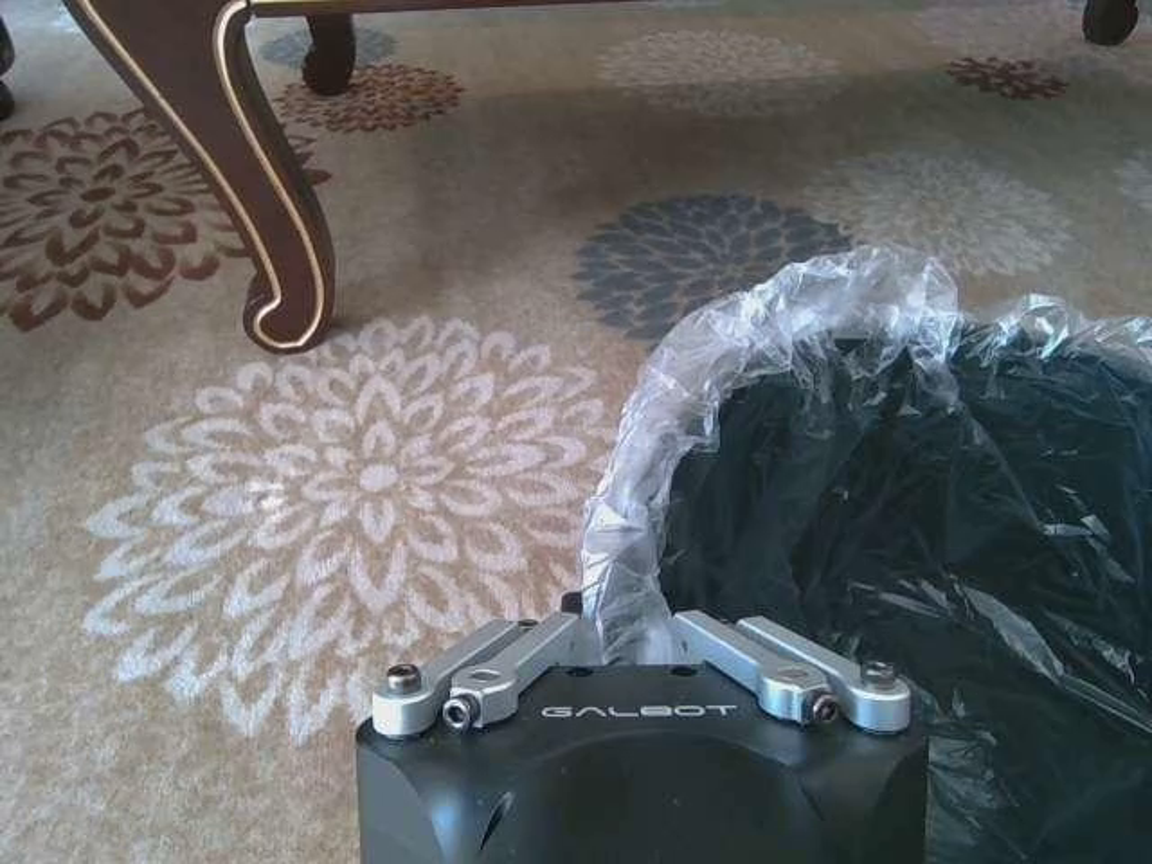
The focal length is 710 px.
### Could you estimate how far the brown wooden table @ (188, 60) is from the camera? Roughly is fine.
approximately 53 centimeters

